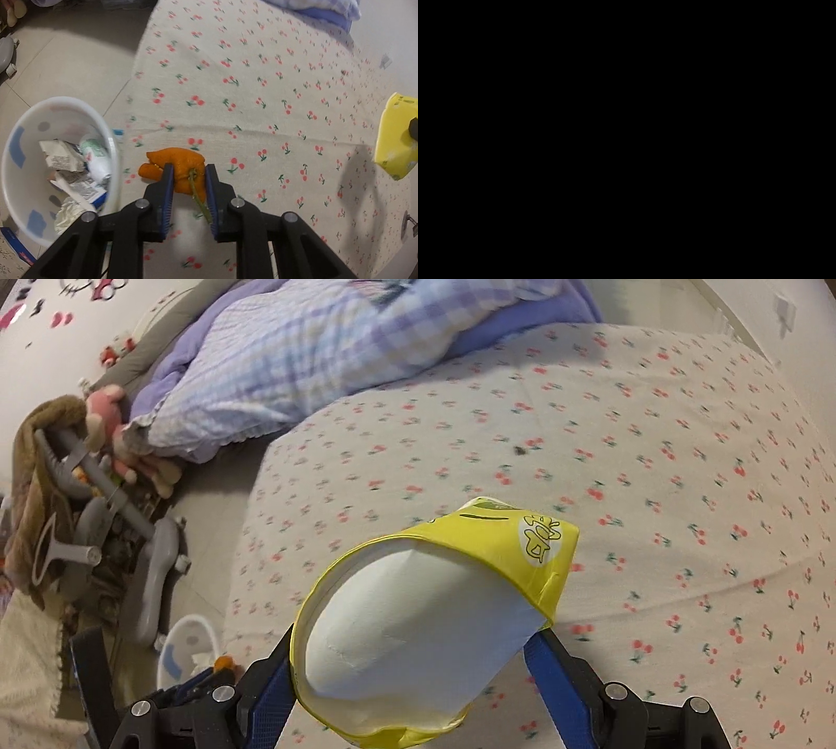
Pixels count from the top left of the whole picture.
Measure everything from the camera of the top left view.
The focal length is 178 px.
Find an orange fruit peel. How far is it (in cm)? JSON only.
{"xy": [178, 166], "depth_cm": 12.3}
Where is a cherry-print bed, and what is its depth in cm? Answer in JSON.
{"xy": [253, 82], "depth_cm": 19.7}
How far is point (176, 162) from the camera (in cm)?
12.6
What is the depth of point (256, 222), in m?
0.065
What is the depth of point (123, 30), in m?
0.660
